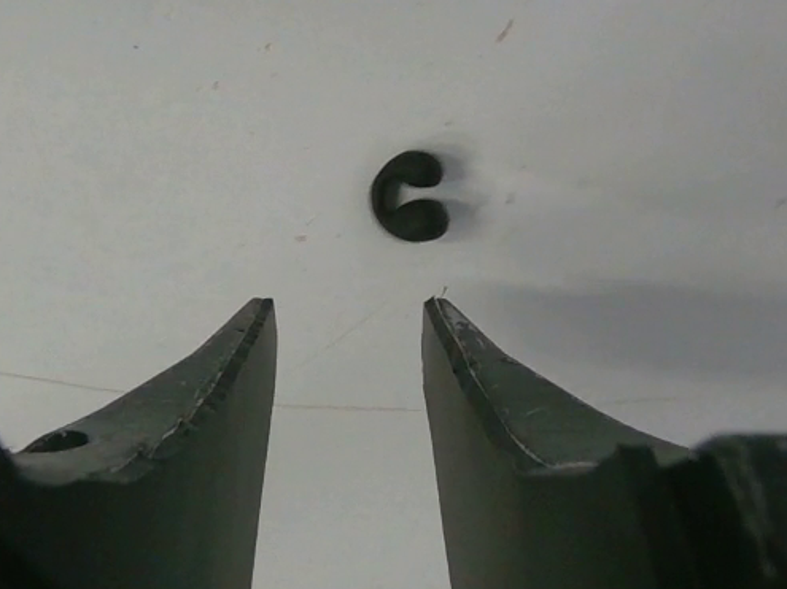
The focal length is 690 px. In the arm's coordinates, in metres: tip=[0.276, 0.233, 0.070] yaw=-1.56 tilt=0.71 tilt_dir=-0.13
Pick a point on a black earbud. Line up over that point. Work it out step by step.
Black earbud: pixel (412, 223)
Spot straight below the gripper: (326, 256)
Gap right in the image ≈ 0.025 m
Gap up in the image ≈ 0.010 m
Image right, in the arm's axes = (cos(yaw), sin(yaw)) = (cos(-1.56), sin(-1.56)) = (0.011, -1.000)
Image up, in the arm's axes = (-sin(yaw), cos(yaw)) = (1.000, 0.011)
Move = gap right × image right + gap up × image up = 0.025 × (0.011, -1.000) + 0.010 × (1.000, 0.011) = (0.010, -0.025) m
New position = tip + move = (0.276, 0.233) + (0.010, -0.025) = (0.286, 0.208) m
Length of the move = √(0.010² + (-0.025)²) = 0.027 m
Lined up already (within 0.02 m)? 0.027 ≥ 0.02, so no
